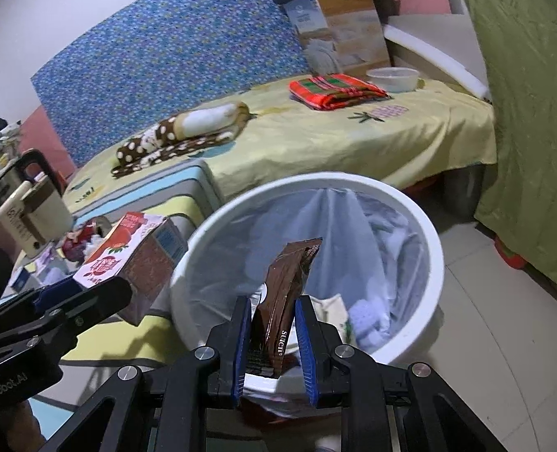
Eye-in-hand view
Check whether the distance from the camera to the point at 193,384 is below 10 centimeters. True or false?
True
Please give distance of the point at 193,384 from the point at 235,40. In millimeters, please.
1536
